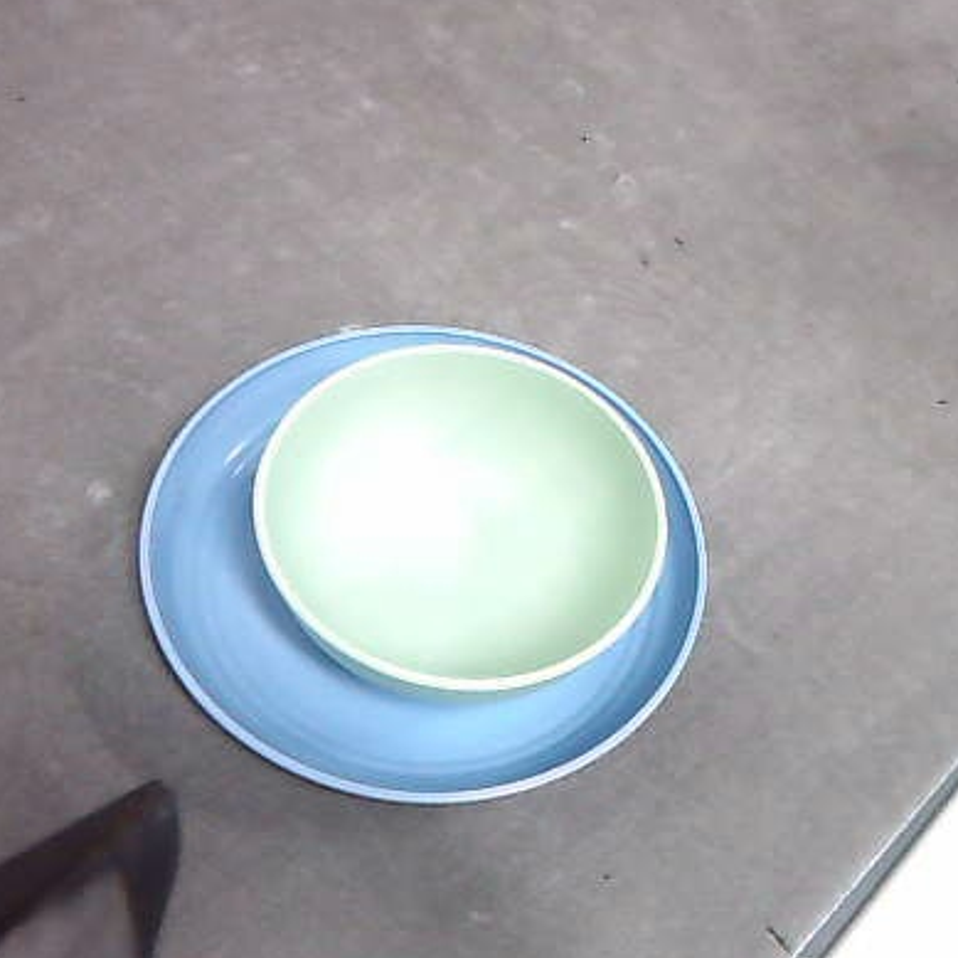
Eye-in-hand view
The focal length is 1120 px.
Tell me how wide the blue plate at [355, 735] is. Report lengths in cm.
20.2
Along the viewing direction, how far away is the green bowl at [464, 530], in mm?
433
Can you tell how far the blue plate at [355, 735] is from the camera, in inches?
15.0
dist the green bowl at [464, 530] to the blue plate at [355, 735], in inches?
3.7
